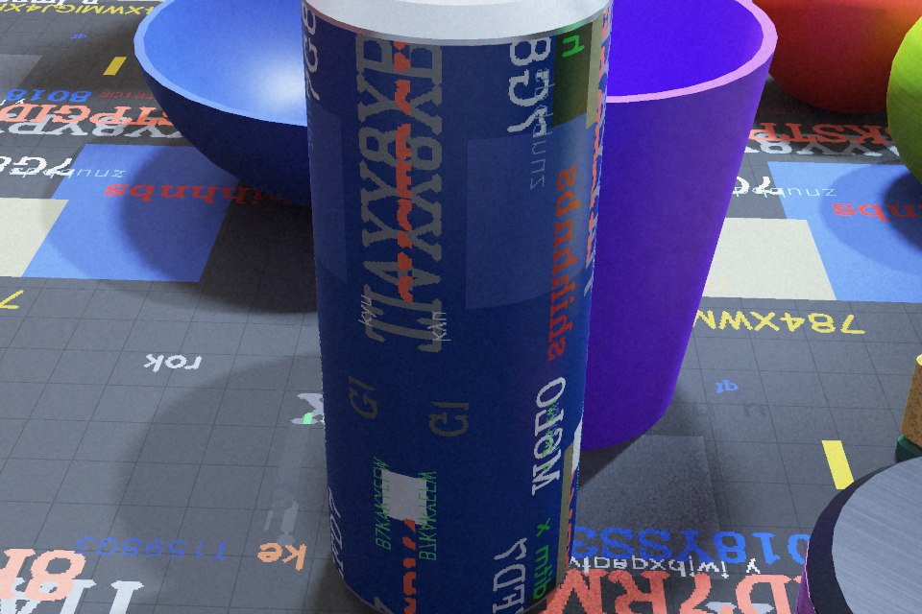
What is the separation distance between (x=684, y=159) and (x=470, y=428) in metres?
0.077

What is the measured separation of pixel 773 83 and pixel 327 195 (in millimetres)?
334

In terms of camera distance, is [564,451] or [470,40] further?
[564,451]

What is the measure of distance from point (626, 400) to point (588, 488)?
23mm

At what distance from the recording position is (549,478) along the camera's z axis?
10.26 inches

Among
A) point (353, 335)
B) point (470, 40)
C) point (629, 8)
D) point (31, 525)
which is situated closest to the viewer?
point (470, 40)

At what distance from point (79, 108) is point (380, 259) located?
1.001 feet

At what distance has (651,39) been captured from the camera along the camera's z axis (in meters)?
0.338

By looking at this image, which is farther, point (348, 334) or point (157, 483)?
point (157, 483)

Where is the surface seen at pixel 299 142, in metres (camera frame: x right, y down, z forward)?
(-0.045, -0.046, 0.373)

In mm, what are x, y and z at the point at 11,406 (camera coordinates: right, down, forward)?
(-115, 25, 341)

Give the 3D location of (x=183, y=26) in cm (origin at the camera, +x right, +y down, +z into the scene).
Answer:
(-9.5, -9.6, 45.7)

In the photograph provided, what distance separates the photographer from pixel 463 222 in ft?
0.726

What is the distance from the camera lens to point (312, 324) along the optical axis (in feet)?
1.228

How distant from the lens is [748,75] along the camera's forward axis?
277mm

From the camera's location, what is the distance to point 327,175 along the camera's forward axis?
9.04 inches

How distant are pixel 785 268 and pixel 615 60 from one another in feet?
0.321

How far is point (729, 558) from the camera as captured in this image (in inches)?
11.64

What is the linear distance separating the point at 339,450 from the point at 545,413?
4.2 cm

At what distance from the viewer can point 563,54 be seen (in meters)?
0.212

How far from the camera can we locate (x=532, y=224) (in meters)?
0.226

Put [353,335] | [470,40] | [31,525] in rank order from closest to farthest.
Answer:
[470,40], [353,335], [31,525]
